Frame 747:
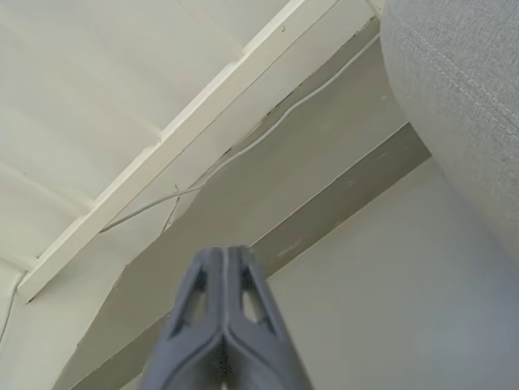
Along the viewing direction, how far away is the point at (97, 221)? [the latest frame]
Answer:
Estimated at 88.6 cm.
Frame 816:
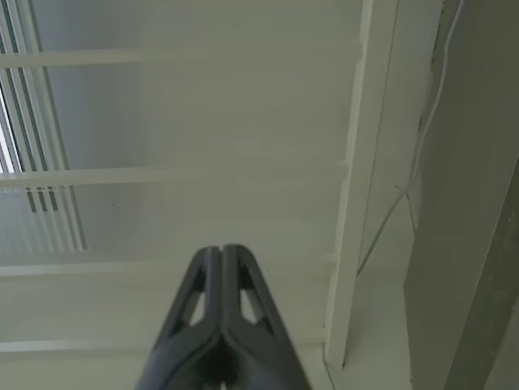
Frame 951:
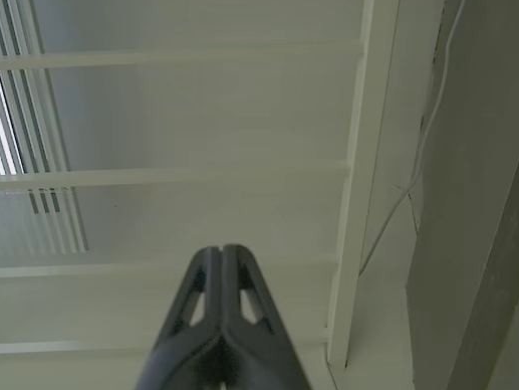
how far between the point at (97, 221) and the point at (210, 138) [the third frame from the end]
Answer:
I get 31.6 cm.
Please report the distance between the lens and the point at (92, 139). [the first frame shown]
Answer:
I'd estimate 104.9 cm.
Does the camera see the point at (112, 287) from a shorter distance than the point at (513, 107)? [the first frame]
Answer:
Nope.
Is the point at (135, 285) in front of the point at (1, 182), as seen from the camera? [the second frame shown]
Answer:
Nope.
